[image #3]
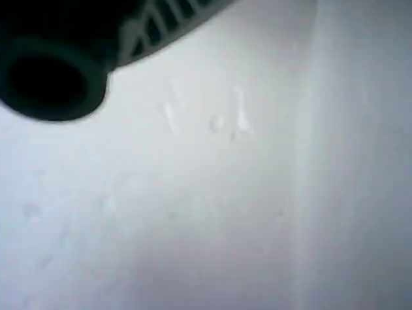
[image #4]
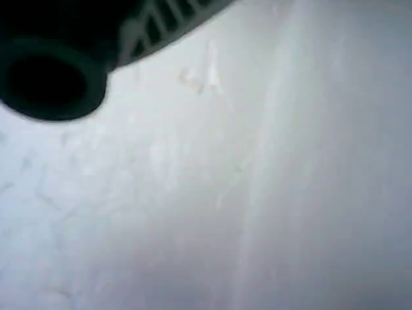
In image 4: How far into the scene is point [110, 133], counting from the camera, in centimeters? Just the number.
22.9
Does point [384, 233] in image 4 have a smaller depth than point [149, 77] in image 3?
no
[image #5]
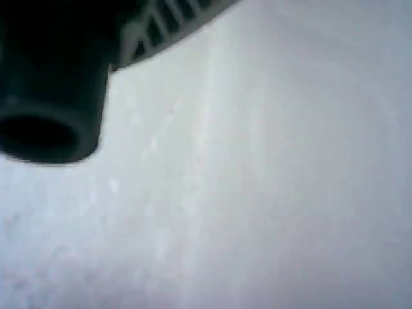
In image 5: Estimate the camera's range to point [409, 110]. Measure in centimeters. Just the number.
19.0
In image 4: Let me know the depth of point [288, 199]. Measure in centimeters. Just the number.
24.4
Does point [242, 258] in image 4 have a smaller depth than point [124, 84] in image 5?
no
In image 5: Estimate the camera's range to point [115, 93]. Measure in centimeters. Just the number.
19.6
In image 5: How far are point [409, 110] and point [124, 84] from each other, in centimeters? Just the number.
18.7
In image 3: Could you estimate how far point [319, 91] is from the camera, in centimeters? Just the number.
22.8
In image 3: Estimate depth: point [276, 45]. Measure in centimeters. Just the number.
22.1
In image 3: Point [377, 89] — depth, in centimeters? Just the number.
23.0
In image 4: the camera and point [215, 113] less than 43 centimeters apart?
yes
